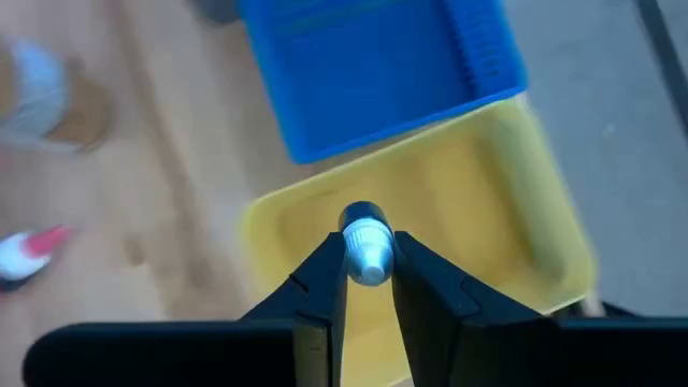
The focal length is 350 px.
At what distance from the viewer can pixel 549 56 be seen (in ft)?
3.695

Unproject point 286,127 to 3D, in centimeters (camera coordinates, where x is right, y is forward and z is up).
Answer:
(-3.3, 20.8, 3.9)

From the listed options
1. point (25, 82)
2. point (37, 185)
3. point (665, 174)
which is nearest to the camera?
point (25, 82)

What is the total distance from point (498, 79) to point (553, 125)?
106.4 cm

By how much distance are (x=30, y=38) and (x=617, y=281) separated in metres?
1.451

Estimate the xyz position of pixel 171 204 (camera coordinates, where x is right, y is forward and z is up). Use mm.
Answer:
(-124, 255, -9)

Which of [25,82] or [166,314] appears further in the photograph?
[166,314]

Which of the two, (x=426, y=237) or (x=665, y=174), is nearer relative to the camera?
(x=426, y=237)

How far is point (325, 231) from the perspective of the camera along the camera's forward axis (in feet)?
0.852

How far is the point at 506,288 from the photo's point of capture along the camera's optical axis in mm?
245

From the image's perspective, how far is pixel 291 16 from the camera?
0.787ft

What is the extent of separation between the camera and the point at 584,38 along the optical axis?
1137 millimetres

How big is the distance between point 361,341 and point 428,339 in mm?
200

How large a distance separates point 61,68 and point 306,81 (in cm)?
15.3

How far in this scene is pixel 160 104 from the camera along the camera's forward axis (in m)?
0.257

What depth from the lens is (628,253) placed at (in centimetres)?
111.0

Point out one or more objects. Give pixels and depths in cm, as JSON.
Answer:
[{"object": "small ribbed-cap bottle", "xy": [366, 249], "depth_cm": 9.5}, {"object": "yellow plastic bin", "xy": [485, 215], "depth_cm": 26.5}]

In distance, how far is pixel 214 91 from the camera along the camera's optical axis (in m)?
0.260
